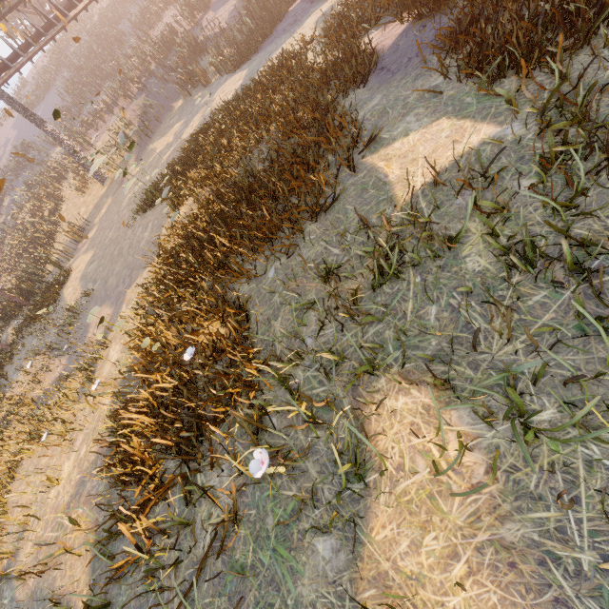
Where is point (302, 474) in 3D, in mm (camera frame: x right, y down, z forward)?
(-20, 1433, 2568)

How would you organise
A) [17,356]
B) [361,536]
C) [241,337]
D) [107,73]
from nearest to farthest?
[361,536], [241,337], [17,356], [107,73]

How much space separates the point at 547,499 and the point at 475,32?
17.0 feet

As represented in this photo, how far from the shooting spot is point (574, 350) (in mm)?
1903

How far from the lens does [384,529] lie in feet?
6.66

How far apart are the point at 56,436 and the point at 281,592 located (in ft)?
22.1

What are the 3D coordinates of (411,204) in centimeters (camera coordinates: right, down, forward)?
(107, -101, 305)

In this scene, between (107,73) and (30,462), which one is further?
(107,73)

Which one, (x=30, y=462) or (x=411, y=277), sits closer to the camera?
(x=411, y=277)

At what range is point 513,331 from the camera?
2.15 m

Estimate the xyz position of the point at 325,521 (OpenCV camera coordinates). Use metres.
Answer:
(0.16, 1.62, 2.27)

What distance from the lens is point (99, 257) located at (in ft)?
41.8

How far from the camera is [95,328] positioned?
948 centimetres

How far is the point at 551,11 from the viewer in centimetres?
316

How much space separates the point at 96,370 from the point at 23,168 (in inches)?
1860

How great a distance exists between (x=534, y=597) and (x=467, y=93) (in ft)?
15.6

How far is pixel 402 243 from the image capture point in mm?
3125

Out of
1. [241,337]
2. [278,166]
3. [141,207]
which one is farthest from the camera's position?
[141,207]

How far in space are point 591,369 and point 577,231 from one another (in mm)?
1050

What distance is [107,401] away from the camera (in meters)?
5.52

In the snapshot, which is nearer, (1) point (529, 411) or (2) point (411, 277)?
(1) point (529, 411)

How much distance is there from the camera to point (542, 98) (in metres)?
3.03

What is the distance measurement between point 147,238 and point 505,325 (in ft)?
33.4
